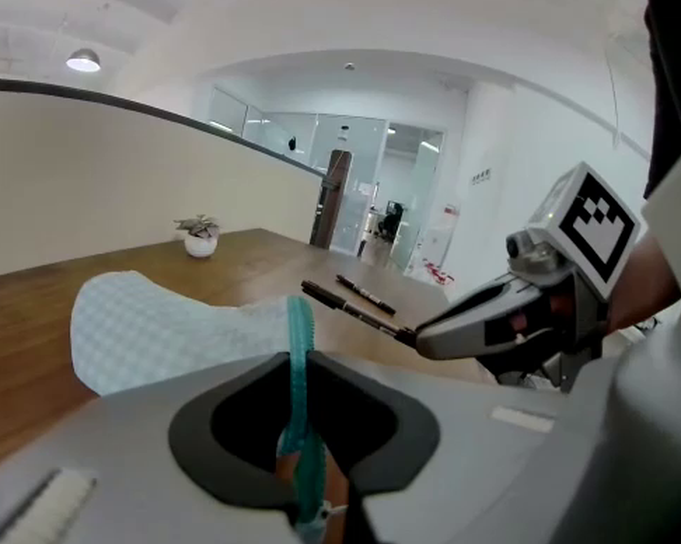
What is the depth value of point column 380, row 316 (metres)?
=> 0.347 metres
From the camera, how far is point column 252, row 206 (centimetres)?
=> 60.9 centimetres
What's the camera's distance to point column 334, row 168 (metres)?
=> 1.584 metres
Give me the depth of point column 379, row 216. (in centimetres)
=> 374.2 centimetres
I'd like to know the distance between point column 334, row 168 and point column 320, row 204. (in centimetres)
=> 34.3 centimetres
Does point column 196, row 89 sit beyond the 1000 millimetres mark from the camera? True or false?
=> True
